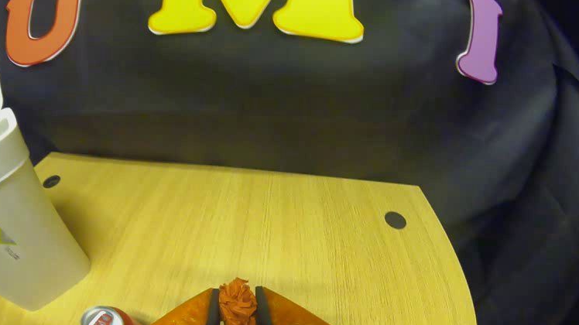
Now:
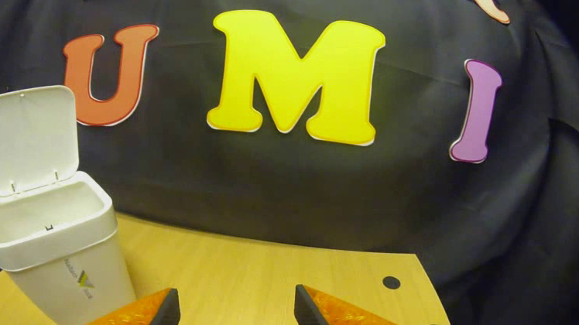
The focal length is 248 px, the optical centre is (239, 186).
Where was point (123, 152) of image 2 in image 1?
[66, 84]
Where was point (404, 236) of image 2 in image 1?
[407, 162]
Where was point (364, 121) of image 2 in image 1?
[347, 15]
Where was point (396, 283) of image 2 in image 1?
[401, 221]
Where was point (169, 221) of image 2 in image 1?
[127, 158]
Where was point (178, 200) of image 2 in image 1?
[130, 129]
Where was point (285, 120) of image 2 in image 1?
[244, 14]
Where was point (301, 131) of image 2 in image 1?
[267, 26]
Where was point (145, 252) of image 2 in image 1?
[99, 195]
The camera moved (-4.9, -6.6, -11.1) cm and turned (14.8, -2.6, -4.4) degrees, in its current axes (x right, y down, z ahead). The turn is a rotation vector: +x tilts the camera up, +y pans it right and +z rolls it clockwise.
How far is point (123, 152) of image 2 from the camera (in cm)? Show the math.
Match in image 1: (66, 84)
Lens distortion: too large to triangulate
Depth by eye ≈ 59.8 cm
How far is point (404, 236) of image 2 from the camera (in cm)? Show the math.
Match in image 1: (407, 162)
Lens distortion: too large to triangulate
Depth by eye ≈ 57.8 cm
